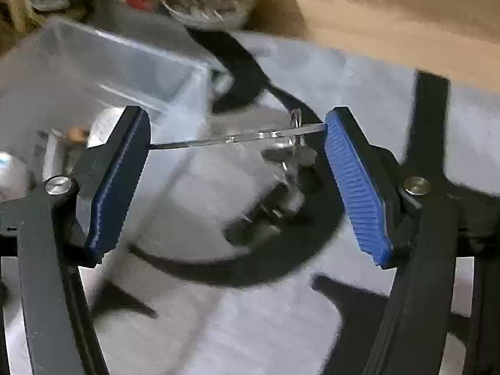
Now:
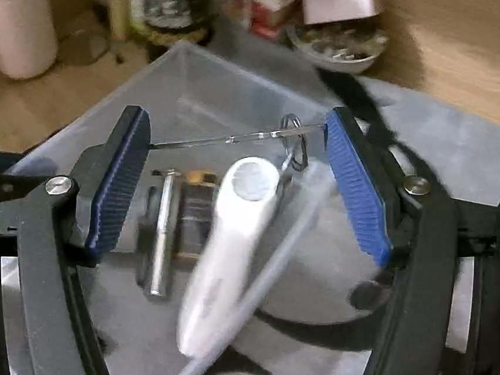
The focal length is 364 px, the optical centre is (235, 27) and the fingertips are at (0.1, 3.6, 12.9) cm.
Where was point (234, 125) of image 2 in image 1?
[111, 87]
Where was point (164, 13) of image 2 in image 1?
out of view
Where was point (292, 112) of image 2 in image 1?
[168, 70]
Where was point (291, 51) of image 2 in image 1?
[165, 17]
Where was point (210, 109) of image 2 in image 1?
[91, 76]
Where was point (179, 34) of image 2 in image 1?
[57, 13]
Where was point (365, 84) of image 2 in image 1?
[240, 37]
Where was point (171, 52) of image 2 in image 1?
[46, 28]
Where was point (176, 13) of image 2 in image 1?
out of view
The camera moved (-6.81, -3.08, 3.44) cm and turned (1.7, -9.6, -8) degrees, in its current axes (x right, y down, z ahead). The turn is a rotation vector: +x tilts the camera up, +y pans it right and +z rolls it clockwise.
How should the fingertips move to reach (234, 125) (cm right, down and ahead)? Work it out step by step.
Same point in image 1: (111, 87)
Lens distortion: too large to triangulate
Estimated depth ≈ 30.8 cm
Right of the camera ≈ -0.1 cm
Down from the camera ≈ 8.5 cm
Offset = (right, down, depth) − fingertips = (-0.1, 8.5, 30.8) − (0.1, 3.6, 12.9) = (-0.2, 4.9, 17.9) cm
Between the fingers? no
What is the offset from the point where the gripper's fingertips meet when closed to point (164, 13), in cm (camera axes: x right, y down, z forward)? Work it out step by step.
Same point in image 1: out of view, so can't triangulate
Estimated depth ≈ 33.6 cm
Right of the camera = (x − centre x) × depth / focal length = (164 − 235) × 33.6 / 364 = -6.6 cm
Down from the camera = (y − centre y) × depth / focal length = (13 − 27) × 33.6 / 364 = -1.3 cm
Offset = (right, down, depth) − fingertips = (-6.6, -1.3, 33.6) − (0.1, 3.6, 12.9) = (-6.7, -4.9, 20.7) cm
Between the fingers? no
